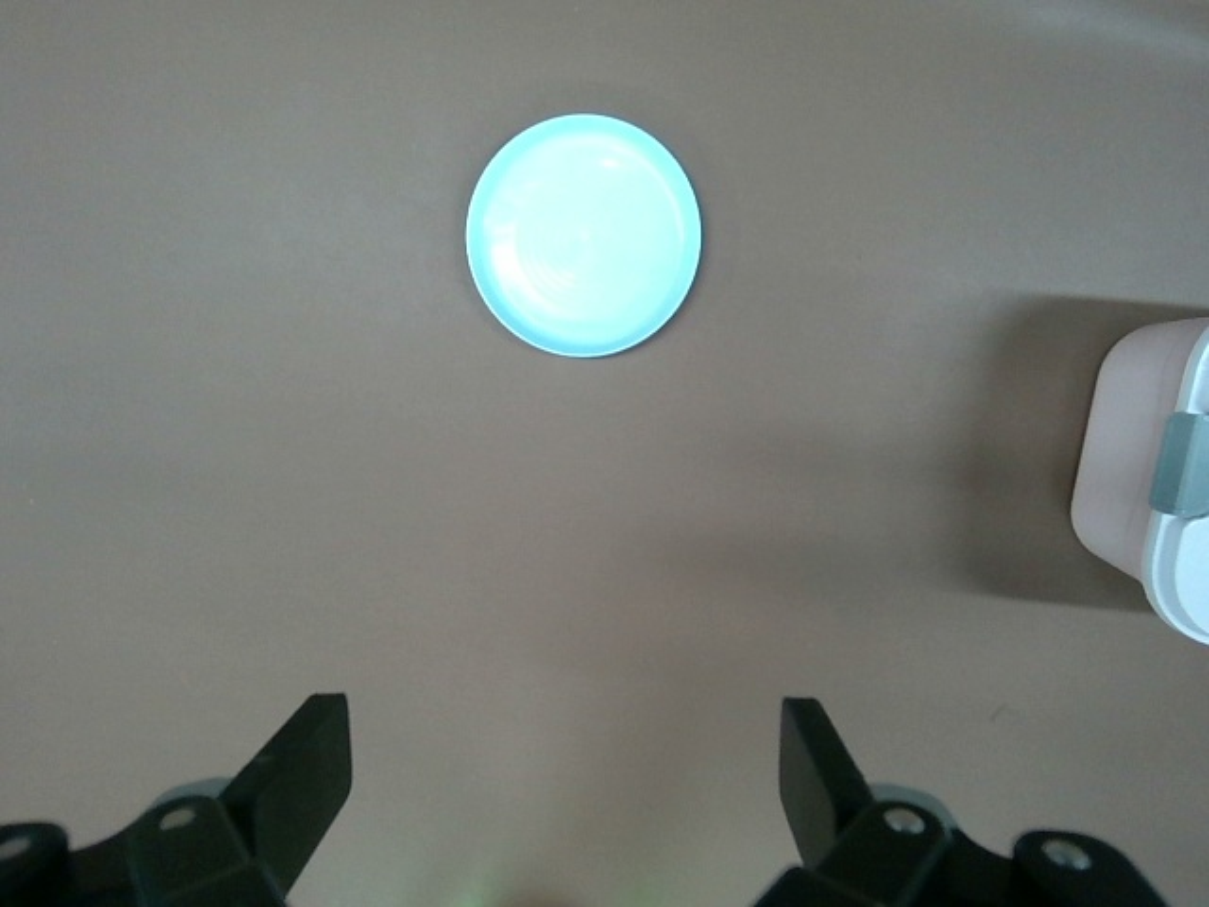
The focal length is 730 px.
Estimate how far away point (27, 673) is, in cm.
67.5
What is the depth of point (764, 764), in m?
0.667
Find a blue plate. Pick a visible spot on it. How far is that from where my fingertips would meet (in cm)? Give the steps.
Where the fingertips would meet: at (564, 738), depth ≈ 16.4 cm
Blue plate: at (586, 216), depth ≈ 58.4 cm
Forward = object depth − fingertip depth = 58.4 − 16.4 = 42.0 cm
Right of the fingertips ≈ -0.9 cm
Down from the fingertips ≈ -25.8 cm
Total distance = √(forward² + right² + down²) = √(42.0² + (-0.9)² + (-25.8)²) = 49.3 cm
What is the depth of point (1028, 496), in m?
0.618
